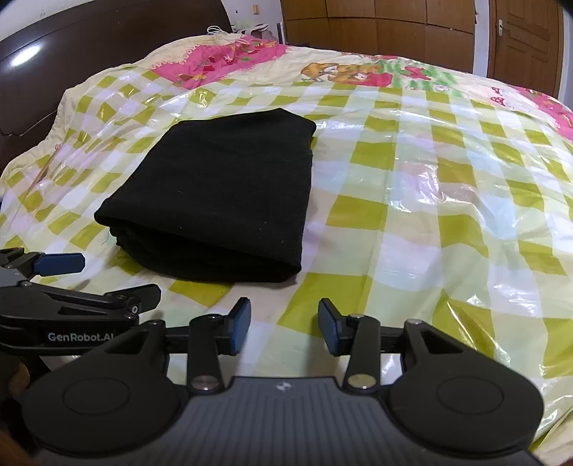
Given the point at column 465, row 233 and the point at column 393, row 193, return the one farther from the camera. That would be the point at column 393, row 193.
Does the point at column 455, row 315 sit beyond the 0.071 meters mark from the camera? True or false? true
What depth would a depth sensor at the camera report for the point at column 510, row 209? Roughly 0.223 meters from the viewpoint.
Give me the depth of the point at column 405, row 145. I'd say 0.322 meters.
Is the point at column 327, row 37 farther from the camera than the point at column 75, row 154, or is it the other way around? The point at column 327, row 37, it's more distant.
